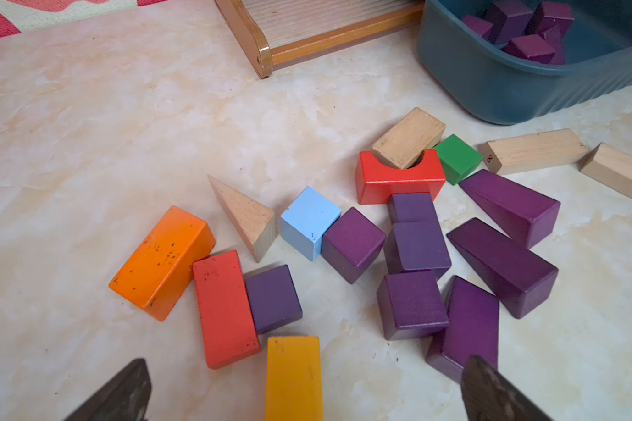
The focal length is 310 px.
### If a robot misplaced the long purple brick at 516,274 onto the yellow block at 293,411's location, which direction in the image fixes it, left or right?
Right.

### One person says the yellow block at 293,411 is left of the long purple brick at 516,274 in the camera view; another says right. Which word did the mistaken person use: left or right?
Right.

